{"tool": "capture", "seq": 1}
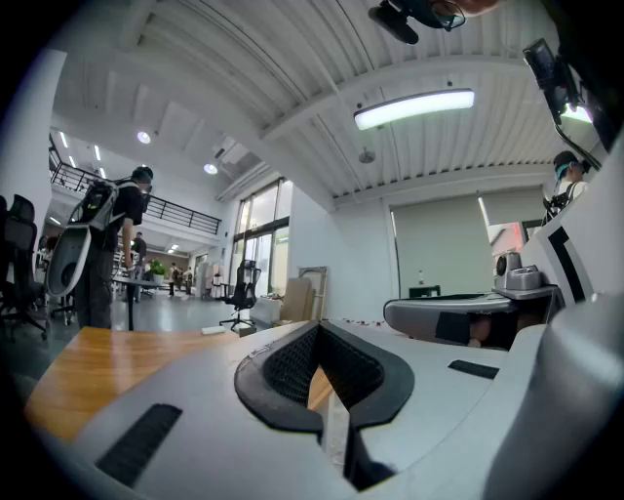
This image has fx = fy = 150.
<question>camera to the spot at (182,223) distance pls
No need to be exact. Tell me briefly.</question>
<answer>The depth is 15 ft.</answer>
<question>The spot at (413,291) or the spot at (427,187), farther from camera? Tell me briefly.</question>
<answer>The spot at (427,187) is further.</answer>
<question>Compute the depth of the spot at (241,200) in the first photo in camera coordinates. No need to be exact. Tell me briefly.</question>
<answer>It's about 20 ft away.</answer>
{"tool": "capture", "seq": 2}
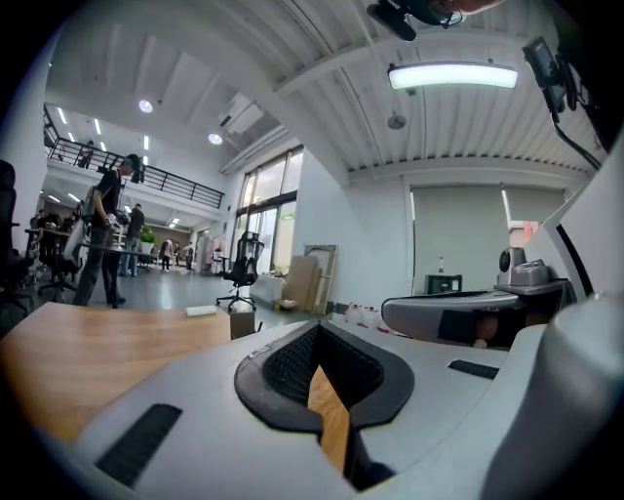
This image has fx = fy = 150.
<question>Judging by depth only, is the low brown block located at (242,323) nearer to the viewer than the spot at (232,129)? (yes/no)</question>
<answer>Yes.</answer>
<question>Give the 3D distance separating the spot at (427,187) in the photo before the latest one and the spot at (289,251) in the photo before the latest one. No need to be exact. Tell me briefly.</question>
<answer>Close to 10 ft.</answer>
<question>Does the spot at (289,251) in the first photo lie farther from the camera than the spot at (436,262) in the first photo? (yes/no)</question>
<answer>Yes.</answer>
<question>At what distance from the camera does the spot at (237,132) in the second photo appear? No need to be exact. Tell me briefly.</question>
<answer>Somewhere near 13 ft.</answer>
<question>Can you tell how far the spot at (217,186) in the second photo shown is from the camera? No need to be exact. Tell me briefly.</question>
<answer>It's about 18 ft away.</answer>
